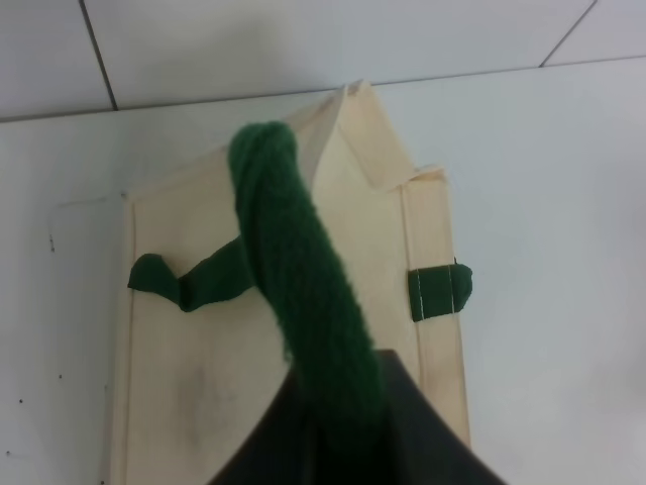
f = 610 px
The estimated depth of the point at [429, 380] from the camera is 0.48m.
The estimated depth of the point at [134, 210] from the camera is 0.49m.
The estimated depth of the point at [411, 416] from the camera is 0.09m.
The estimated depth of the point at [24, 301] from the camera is 0.47m.
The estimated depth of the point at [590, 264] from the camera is 0.55m.
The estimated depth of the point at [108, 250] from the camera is 0.48m.
